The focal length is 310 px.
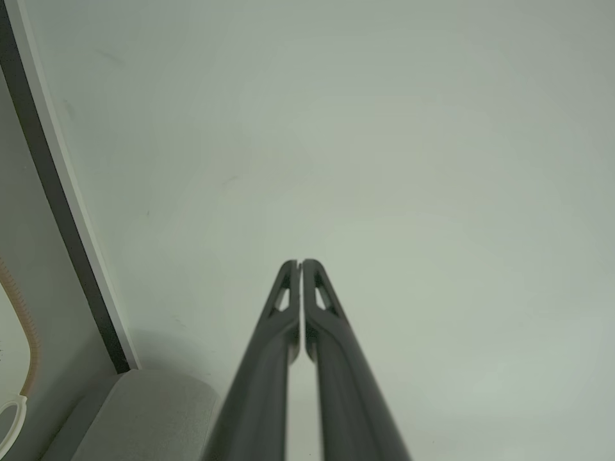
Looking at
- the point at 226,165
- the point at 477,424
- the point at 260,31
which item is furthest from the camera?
the point at 477,424

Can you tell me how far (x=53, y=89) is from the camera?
0.512 m

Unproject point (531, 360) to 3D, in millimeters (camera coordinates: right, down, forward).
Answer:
(595, 347, 823)

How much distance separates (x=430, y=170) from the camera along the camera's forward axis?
1.962ft

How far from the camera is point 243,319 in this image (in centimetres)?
74.6

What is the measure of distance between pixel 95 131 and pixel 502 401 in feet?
4.031

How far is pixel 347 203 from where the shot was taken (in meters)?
0.622

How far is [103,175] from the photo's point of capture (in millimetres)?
581

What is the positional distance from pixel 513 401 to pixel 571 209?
61.2 centimetres

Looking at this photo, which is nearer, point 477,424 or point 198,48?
point 198,48

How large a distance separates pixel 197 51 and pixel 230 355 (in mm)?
686

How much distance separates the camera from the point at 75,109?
1.726ft

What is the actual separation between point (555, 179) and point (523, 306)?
0.308m

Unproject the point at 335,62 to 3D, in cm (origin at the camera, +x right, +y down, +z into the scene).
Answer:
(4.4, -27.0, 51.2)

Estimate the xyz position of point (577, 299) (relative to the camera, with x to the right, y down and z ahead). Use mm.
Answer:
(631, 162, 730)

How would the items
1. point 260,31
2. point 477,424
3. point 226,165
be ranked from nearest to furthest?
point 260,31 → point 226,165 → point 477,424

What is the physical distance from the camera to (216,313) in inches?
29.07

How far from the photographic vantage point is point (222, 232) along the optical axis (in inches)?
25.26

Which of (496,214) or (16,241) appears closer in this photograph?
(16,241)

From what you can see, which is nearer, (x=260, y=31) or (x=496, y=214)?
(x=260, y=31)

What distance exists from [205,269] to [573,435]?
126.0 cm

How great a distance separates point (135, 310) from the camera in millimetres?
732

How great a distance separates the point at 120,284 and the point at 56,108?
1.255 ft
